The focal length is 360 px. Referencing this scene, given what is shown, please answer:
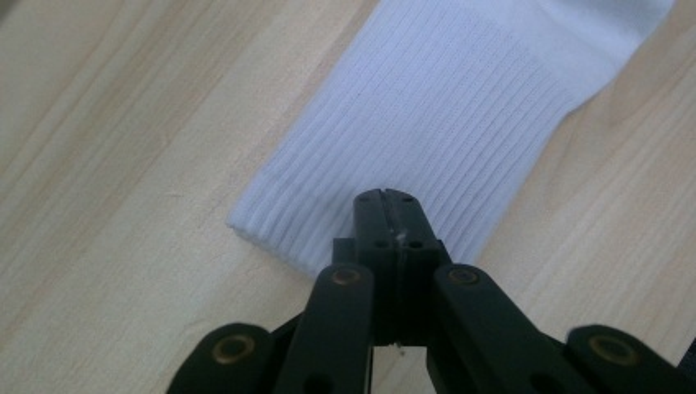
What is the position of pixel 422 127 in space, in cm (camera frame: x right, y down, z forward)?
(2.6, -2.5, 12.5)

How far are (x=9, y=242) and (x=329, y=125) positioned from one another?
0.359 ft

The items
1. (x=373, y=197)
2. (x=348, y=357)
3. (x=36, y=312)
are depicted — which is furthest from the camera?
(x=36, y=312)

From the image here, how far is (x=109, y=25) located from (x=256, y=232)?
3.33 inches

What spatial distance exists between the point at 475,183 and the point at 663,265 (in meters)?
0.078

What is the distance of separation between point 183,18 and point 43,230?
83 millimetres

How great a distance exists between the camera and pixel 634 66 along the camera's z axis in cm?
13.2

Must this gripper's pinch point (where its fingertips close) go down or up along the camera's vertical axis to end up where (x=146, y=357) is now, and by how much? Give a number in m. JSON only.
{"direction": "down", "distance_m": 0.045}

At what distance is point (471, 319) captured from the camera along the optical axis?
0.159ft

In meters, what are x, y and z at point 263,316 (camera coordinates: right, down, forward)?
(-0.028, 0.040, 0.119)

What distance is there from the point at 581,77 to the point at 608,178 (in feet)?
0.125

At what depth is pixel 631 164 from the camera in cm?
13.0

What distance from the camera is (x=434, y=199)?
0.124m

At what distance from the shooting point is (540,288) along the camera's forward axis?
0.415ft

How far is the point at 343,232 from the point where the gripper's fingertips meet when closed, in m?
0.012

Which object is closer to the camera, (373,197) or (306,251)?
(373,197)

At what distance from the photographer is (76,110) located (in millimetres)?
116

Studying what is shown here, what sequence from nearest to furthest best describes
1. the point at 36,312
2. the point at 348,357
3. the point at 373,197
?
1. the point at 348,357
2. the point at 373,197
3. the point at 36,312

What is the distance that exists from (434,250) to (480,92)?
3.36 inches

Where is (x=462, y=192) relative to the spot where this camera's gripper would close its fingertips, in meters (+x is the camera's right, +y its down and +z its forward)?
(0.030, -0.009, 0.012)

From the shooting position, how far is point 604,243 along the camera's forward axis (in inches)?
5.07

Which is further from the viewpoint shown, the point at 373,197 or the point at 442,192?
the point at 442,192

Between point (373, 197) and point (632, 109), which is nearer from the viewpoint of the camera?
point (373, 197)

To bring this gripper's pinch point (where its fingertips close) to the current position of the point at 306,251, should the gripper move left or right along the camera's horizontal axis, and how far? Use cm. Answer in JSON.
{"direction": "left", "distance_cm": 2.4}

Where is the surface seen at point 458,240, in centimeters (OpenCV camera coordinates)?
(3.9, 1.5, 12.4)

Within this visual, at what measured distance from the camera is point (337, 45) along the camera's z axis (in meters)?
0.124

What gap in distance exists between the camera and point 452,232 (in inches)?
4.89
